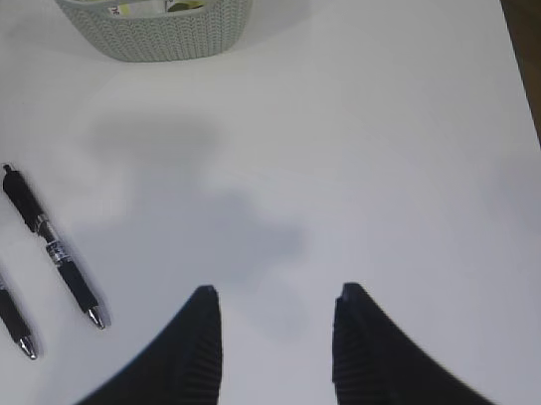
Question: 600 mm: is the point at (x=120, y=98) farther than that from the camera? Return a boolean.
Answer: false

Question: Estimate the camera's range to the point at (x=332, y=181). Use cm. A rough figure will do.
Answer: 39 cm

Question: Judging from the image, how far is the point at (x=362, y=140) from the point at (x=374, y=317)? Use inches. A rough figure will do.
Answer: 12 in

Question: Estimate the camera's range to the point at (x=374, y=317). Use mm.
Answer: 98 mm

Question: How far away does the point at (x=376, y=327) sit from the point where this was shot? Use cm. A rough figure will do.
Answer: 9 cm

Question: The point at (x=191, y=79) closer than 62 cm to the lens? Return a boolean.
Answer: true

